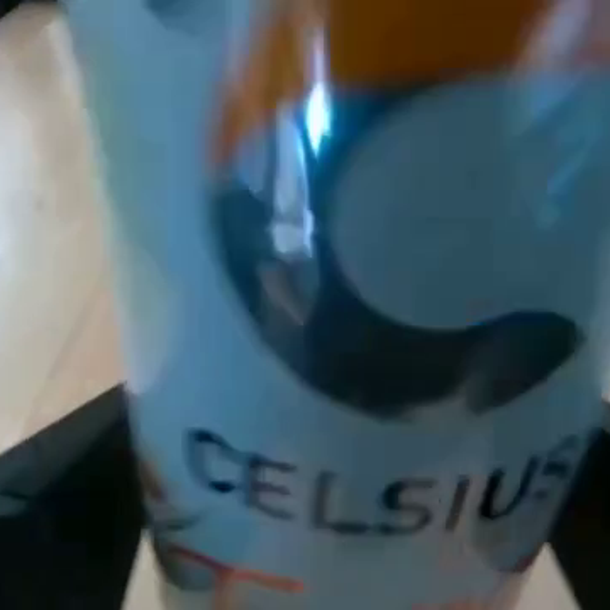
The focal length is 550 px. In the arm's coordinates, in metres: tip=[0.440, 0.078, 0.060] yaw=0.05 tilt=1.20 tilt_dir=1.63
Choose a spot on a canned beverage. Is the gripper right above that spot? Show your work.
Canned beverage: pixel (395, 166)
Going straight down, the gripper lands at: (320, 538)
Gap right in the image ≈ 0.003 m
Gap up in the image ≈ -0.026 m, after correcting for the viewing angle (in raw pixels, the point is above the landing spot)
Image right, in the arm's axes = (cos(yaw), sin(yaw)) = (cos(0.05), sin(0.05)) = (0.999, 0.050)
Image up, in the arm's axes = (-sin(yaw), cos(yaw)) = (-0.050, 0.999)
Move = gap right × image right + gap up × image up = 0.003 × (0.999, 0.050) + (-0.026) × (-0.050, 0.999) = (0.004, -0.026) m
Goal = tip + move = (0.440, 0.078) + (0.004, -0.026) = (0.444, 0.052) m
Distance to move = √(0.004² + (-0.026)²) = 0.026 m
Lined up (within 0.02 m)? 0.026 ≥ 0.02, so no
